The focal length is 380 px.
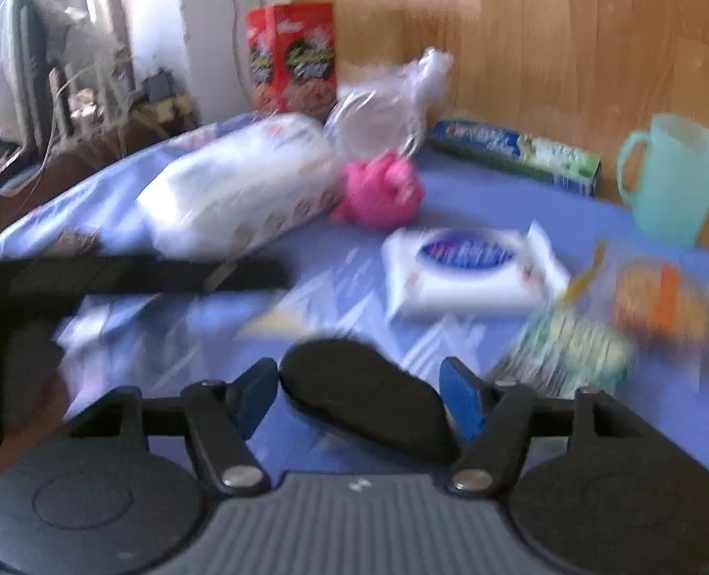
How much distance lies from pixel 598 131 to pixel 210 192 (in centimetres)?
40.1

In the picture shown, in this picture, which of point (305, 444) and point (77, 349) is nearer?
point (305, 444)

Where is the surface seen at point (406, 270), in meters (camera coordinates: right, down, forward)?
(0.030, -0.010, 0.222)

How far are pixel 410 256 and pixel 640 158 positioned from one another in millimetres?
243

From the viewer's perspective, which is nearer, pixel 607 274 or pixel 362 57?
pixel 607 274

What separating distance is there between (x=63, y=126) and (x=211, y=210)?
0.60 m

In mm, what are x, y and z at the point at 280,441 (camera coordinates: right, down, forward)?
(-32, 67, 157)

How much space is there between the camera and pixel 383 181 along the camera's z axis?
25.8cm

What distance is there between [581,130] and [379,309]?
341 millimetres

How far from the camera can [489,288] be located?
0.20 metres

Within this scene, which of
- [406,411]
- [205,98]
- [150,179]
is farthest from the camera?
[205,98]

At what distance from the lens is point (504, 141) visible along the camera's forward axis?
14.98 inches

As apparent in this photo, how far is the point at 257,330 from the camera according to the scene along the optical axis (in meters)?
0.21

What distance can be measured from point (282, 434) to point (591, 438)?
128mm

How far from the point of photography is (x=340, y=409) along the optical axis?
0.387 feet

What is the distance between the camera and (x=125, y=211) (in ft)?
1.17

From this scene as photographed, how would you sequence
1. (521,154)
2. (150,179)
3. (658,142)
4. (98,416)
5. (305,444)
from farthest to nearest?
(150,179) → (521,154) → (658,142) → (305,444) → (98,416)

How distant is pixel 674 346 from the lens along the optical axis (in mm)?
147

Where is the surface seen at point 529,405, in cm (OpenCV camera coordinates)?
(4.1, 2.8, 8.2)

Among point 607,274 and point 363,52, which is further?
point 363,52

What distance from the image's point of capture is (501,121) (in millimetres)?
431

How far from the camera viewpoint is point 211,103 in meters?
0.68

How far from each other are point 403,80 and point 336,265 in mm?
241
